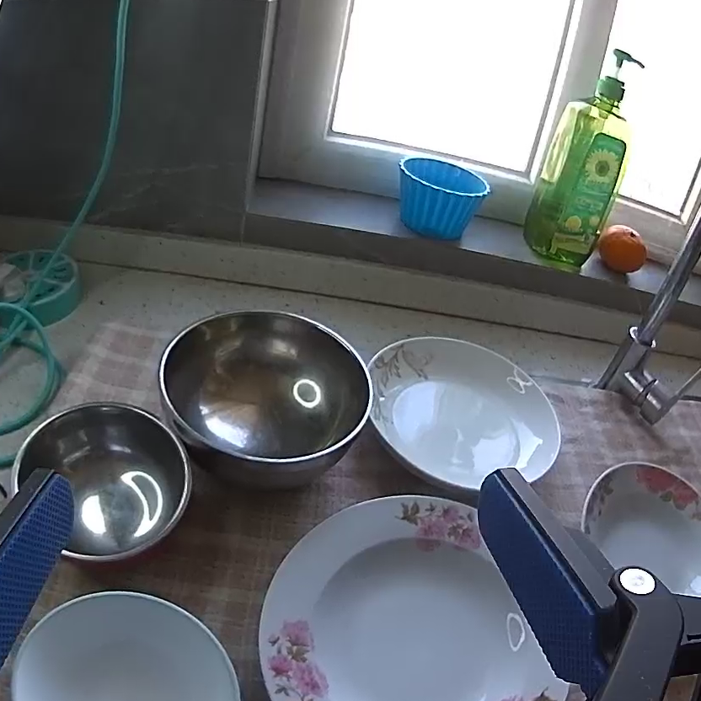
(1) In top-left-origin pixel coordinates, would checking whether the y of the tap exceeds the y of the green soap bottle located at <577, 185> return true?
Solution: Yes
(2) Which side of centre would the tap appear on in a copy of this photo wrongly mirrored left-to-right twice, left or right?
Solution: Right
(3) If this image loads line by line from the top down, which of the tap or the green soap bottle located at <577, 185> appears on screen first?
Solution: The green soap bottle
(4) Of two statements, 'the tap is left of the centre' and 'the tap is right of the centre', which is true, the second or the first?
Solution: The second
